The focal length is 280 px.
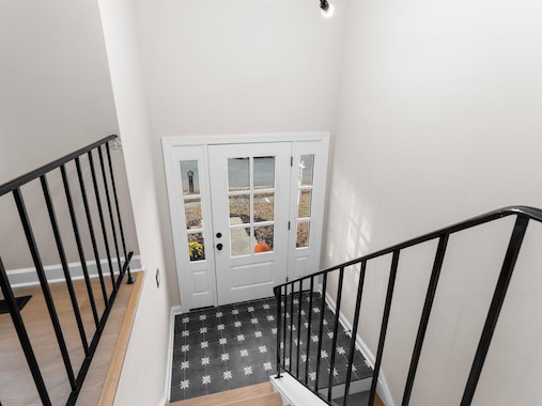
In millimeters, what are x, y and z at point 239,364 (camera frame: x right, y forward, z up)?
(-320, 2857, -1616)

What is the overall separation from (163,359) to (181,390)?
370 mm

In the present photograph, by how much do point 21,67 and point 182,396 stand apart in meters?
2.78

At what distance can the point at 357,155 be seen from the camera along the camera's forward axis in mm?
2791

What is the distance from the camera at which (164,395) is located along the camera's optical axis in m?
2.42

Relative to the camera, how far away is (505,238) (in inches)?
60.3

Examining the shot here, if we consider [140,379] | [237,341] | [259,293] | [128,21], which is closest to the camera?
[140,379]

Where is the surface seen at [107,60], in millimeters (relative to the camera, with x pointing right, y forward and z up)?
(-871, 1421, 759)

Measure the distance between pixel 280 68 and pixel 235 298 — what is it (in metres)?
2.74

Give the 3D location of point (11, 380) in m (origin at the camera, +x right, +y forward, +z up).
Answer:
(-1.01, 1.05, -0.69)

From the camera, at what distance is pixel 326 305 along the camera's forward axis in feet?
12.0

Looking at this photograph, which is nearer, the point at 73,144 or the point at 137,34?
the point at 73,144

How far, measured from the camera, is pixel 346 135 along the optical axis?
2936 millimetres

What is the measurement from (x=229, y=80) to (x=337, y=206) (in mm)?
1788

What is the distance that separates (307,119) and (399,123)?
40.3 inches

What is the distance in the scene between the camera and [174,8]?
232cm

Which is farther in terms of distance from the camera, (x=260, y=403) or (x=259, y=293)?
(x=259, y=293)

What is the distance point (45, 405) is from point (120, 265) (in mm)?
849

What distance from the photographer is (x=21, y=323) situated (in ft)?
2.24

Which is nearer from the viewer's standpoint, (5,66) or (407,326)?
(5,66)

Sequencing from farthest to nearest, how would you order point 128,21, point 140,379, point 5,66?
1. point 128,21
2. point 140,379
3. point 5,66

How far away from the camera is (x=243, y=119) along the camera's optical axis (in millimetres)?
2830

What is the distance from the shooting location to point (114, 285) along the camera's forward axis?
1.52 m
